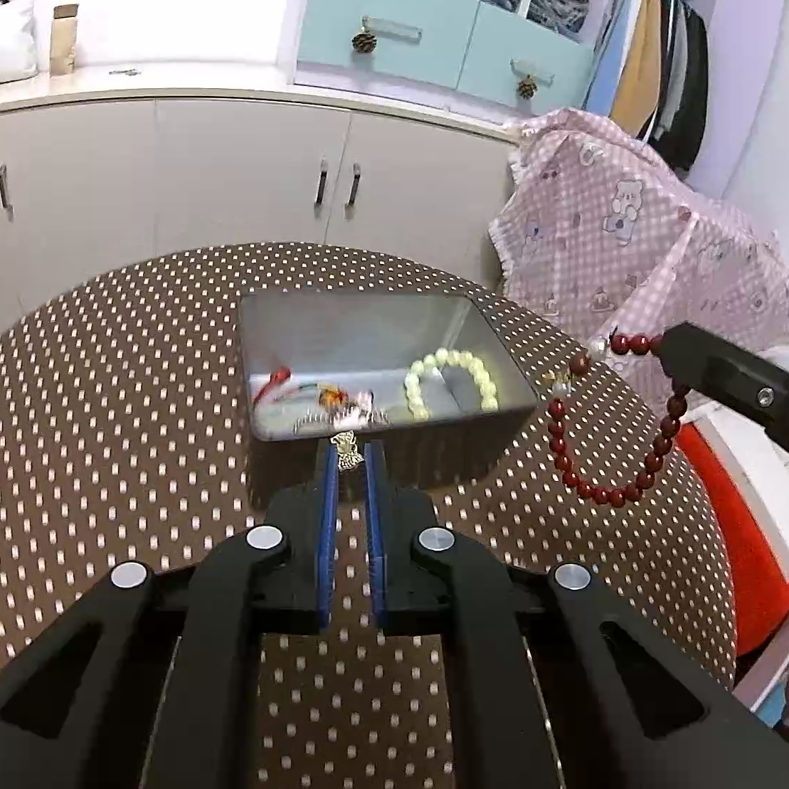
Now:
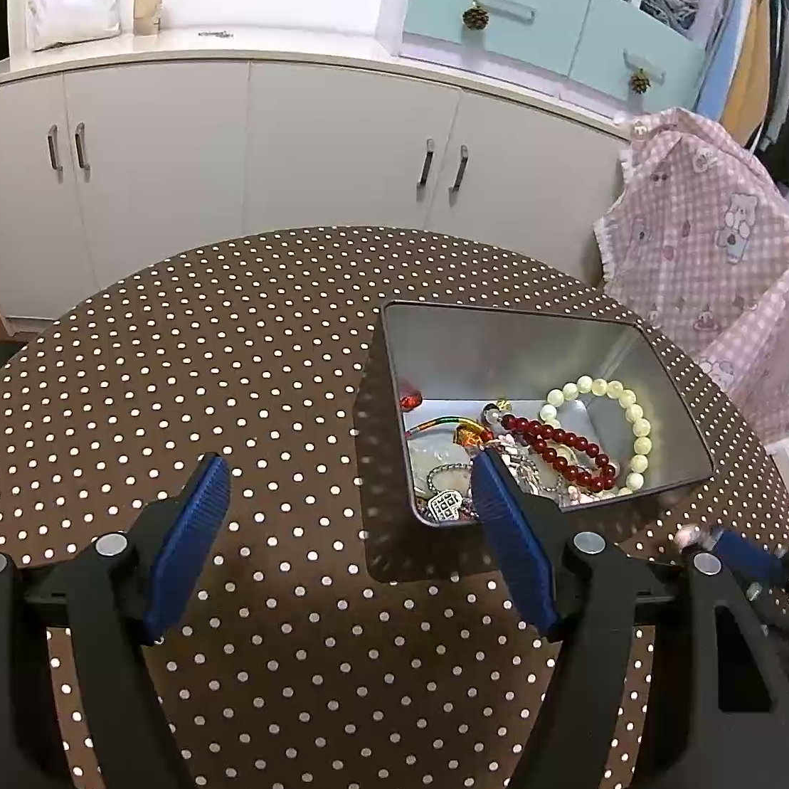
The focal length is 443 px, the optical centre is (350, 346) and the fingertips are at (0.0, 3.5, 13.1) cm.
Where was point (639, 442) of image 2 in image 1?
[486, 401]
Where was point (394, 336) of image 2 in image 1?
[247, 320]
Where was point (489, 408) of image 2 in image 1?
[351, 378]
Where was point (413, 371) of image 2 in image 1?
[277, 350]
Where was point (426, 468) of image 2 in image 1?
[290, 422]
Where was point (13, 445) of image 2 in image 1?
out of view
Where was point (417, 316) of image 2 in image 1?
[268, 303]
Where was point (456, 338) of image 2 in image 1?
[302, 320]
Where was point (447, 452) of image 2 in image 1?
[309, 411]
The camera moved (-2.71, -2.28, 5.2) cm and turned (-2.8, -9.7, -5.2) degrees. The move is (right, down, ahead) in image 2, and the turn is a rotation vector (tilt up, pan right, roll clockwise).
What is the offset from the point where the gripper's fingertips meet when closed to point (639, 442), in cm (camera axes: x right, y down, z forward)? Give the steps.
In image 1: (486, 401)
Lens distortion: too large to triangulate
Estimated depth ≈ 17.7 cm
Right of the camera ≈ 14.0 cm
Down from the camera ≈ 4.7 cm
From the fingertips = (right, down, depth) − fingertips = (14.0, 4.7, 17.7) − (0.0, 3.5, 13.1) = (14.0, 1.2, 4.6) cm
Is that point where the fingertips would close? no
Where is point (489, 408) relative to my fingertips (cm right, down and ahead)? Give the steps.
In image 1: (351, 378)
Lens distortion: too large to triangulate
Estimated depth ≈ 21.3 cm
Right of the camera ≈ 7.0 cm
Down from the camera ≈ 3.1 cm
From the fingertips = (right, down, depth) − fingertips = (7.0, 3.1, 21.3) − (0.0, 3.5, 13.1) = (7.0, -0.4, 8.2) cm
Is that point where the fingertips would close? no
